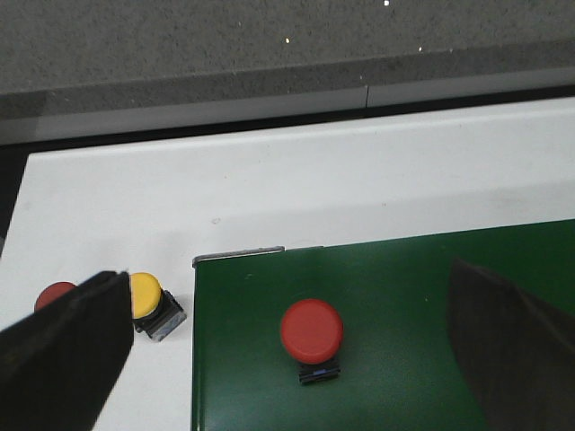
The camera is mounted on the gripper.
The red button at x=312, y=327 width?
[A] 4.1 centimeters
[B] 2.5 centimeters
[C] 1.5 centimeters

[A] 4.1 centimeters

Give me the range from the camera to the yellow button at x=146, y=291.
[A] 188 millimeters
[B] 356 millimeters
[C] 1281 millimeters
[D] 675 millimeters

[B] 356 millimeters

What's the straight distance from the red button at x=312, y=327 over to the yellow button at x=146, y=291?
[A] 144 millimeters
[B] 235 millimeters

[A] 144 millimeters

